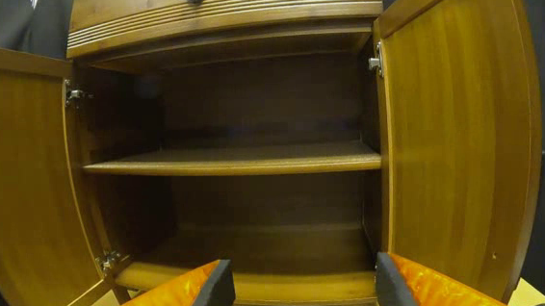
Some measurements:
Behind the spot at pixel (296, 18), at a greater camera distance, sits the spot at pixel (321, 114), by 365 mm.
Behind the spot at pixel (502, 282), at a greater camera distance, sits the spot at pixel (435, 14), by 77 mm.
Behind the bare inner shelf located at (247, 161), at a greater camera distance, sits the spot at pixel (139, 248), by 152 mm.
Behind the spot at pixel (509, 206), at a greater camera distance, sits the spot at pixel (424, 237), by 159 mm.
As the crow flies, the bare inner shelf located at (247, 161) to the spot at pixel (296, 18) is 286 mm.
